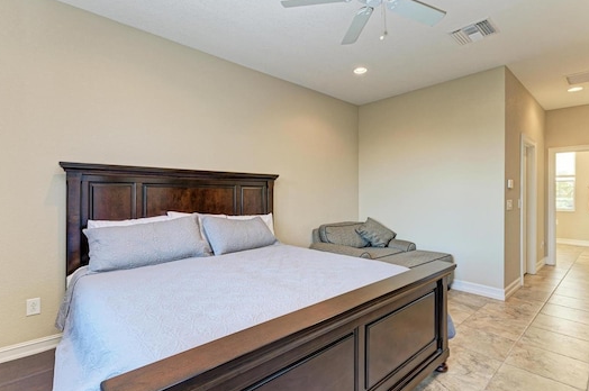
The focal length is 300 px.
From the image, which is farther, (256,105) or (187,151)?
(256,105)

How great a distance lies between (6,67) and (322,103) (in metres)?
3.49

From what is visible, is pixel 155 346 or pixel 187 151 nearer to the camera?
pixel 155 346

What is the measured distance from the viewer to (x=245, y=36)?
297cm

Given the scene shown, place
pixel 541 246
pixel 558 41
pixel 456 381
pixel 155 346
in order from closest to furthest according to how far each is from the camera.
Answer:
pixel 155 346, pixel 456 381, pixel 558 41, pixel 541 246

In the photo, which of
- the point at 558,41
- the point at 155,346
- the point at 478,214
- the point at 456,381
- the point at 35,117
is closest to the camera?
the point at 155,346

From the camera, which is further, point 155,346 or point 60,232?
point 60,232

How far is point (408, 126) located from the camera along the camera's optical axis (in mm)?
4542

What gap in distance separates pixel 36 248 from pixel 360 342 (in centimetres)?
250

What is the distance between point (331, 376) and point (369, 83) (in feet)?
12.4

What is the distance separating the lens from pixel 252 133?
149 inches

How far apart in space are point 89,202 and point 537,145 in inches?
244

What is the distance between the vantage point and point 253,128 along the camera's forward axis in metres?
3.80

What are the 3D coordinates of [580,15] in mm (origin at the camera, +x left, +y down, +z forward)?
(-2434, -1534, 2483)

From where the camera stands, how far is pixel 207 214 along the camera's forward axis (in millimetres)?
3251

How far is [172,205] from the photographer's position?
9.93 ft

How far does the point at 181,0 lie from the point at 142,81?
34.1 inches

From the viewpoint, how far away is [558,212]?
7.47 meters

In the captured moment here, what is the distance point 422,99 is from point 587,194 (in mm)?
5929

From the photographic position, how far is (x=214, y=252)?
9.20ft

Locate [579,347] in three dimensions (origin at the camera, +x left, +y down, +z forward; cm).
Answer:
(-237, 127, 245)

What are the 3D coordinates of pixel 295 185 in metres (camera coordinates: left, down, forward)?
(-0.01, -0.13, 4.28)

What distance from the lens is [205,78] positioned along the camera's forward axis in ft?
11.0
